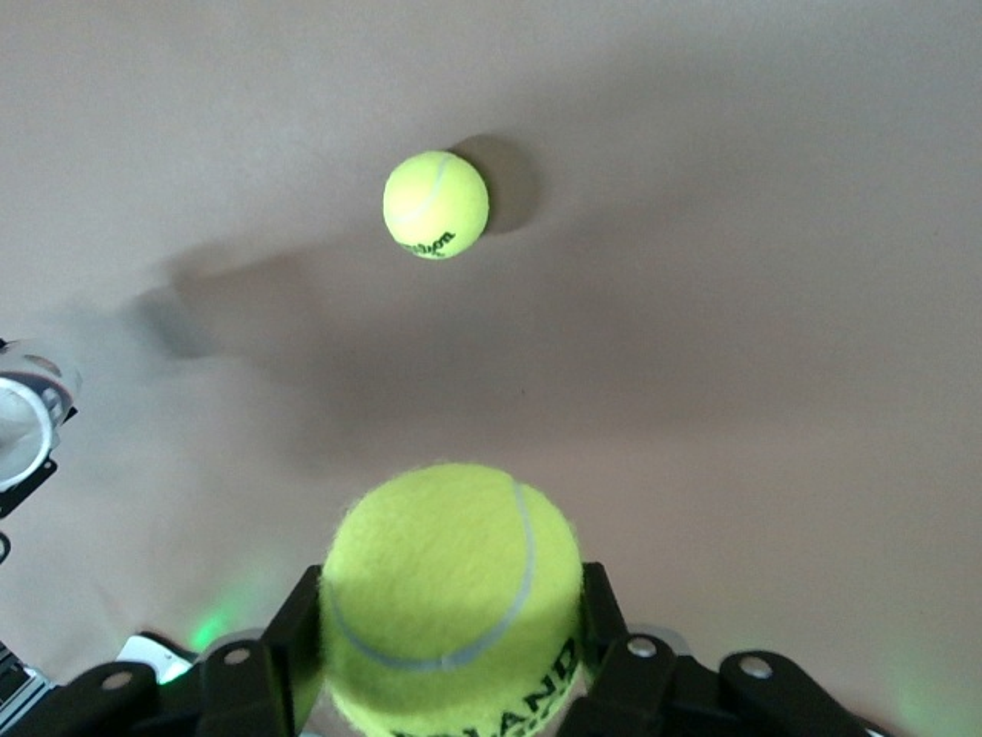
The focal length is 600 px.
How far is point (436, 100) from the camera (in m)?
0.39
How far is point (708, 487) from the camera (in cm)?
46.8
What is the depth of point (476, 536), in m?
0.13
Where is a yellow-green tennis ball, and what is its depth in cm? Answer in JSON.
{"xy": [451, 576], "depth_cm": 12.2}
